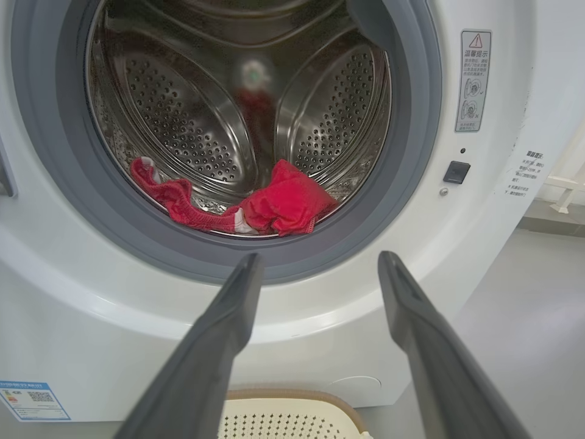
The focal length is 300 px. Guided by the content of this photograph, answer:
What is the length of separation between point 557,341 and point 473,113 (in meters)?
0.83

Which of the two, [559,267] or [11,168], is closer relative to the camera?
[11,168]

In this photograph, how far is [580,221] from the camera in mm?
1288

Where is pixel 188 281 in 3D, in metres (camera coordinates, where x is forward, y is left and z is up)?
(0.331, 0.111, -0.067)

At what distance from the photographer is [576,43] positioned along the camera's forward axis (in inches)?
7.86

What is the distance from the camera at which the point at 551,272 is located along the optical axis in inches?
38.28

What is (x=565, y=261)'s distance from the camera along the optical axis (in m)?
1.05

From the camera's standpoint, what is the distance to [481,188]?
0.28 meters

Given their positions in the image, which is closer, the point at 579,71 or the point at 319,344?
the point at 579,71

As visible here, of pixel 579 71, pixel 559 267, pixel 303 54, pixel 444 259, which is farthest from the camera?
pixel 559 267

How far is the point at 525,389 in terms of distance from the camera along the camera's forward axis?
23.58 inches

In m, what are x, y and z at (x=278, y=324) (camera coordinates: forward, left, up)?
(0.380, 0.017, -0.132)

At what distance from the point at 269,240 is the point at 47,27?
270mm

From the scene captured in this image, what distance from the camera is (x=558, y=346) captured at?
0.70 meters

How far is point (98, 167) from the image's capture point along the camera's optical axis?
0.924ft

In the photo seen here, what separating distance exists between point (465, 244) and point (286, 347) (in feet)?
0.82

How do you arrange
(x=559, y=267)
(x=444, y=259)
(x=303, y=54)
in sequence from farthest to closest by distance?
(x=559, y=267)
(x=303, y=54)
(x=444, y=259)

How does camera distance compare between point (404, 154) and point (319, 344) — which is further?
point (319, 344)

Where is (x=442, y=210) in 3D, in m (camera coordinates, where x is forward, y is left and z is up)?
(0.302, -0.158, 0.009)

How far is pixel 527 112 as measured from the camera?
0.755ft

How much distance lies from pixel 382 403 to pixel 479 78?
1.770 feet

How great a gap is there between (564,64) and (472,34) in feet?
0.27

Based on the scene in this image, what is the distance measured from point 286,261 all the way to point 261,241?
5.5 cm
